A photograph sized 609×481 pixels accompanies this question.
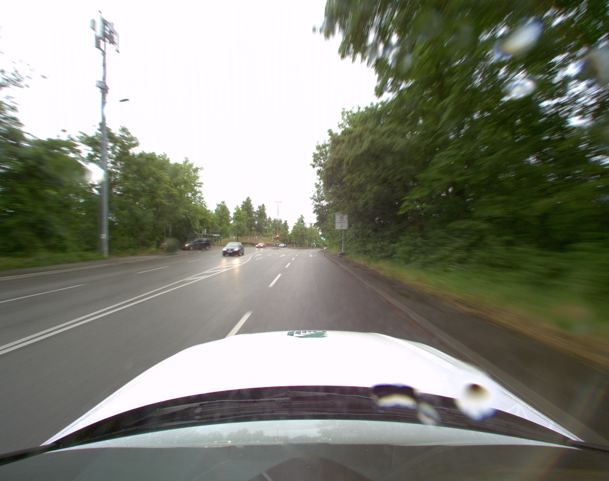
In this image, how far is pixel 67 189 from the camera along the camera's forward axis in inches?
669

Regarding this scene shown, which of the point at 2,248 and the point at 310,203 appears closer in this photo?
the point at 2,248

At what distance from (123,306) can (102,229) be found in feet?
53.3

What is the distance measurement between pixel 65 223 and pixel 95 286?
13921mm

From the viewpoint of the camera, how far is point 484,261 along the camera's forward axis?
720 cm

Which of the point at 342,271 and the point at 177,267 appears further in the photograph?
the point at 177,267

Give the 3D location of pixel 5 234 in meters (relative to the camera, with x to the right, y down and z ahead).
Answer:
(-15.37, -0.31, 12.35)

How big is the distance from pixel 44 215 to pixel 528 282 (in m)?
22.3

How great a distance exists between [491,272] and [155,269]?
560 inches

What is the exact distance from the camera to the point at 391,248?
12119 millimetres

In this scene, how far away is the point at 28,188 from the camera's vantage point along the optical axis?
42.0ft

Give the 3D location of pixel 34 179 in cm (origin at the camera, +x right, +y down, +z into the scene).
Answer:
(-1445, -325, 1285)

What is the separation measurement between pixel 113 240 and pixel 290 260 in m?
19.0

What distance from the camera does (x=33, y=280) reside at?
9316 mm

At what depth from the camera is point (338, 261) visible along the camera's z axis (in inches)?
625

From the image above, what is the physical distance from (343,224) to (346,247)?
4294mm

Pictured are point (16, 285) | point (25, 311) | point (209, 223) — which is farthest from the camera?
point (209, 223)

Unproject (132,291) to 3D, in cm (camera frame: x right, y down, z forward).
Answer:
(-514, 151, 720)

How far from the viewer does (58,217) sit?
15.3 meters

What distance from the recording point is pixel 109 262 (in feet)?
50.8

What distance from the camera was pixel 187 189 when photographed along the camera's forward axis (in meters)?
29.2

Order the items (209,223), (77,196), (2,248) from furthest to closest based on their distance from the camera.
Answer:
(209,223)
(77,196)
(2,248)

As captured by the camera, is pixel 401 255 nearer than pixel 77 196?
Yes
